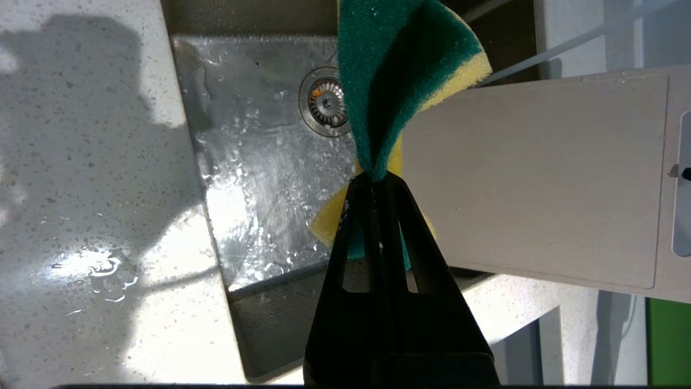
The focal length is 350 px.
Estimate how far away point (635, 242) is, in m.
0.30
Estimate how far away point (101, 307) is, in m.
0.27
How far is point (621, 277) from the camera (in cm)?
30.9
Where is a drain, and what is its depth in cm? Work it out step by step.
Pixel: (322, 106)
Edge pixels: (315, 68), (328, 136)
Apparent size = sqrt((328 - 315)^2 + (136 - 68)^2) = 69 px
True size ≈ 11.4 cm
Distance = focal length * true size / apparent size = 350 * 11.4 / 69 = 57.8 cm
